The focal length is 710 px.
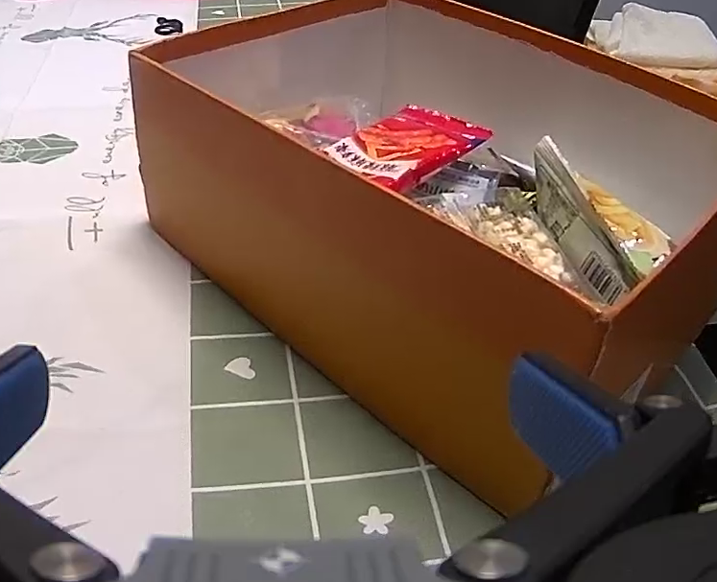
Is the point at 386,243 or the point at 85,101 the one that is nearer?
the point at 386,243

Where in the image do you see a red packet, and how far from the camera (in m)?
(414,144), 0.386 m

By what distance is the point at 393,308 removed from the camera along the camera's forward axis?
281 mm

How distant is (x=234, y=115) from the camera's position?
308 mm

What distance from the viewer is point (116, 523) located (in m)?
0.269

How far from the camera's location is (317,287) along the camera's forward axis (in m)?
0.314

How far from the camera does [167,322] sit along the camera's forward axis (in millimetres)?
365

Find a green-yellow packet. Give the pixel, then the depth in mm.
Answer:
(591, 223), 319 mm

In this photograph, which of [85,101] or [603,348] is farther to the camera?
[85,101]

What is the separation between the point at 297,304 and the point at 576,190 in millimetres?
141

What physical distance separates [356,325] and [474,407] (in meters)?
0.064

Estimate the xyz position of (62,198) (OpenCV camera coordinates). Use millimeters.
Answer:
(-198, -59, 452)

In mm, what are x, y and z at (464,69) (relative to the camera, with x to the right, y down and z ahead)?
(73, -147, 466)

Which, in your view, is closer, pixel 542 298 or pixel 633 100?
pixel 542 298

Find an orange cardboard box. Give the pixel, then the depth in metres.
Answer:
(390, 295), 0.278 metres

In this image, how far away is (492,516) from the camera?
0.285m

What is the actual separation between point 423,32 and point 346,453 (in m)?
0.303

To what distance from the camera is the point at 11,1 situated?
0.816m

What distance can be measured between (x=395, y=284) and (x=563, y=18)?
1.810 ft

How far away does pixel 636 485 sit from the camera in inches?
2.99
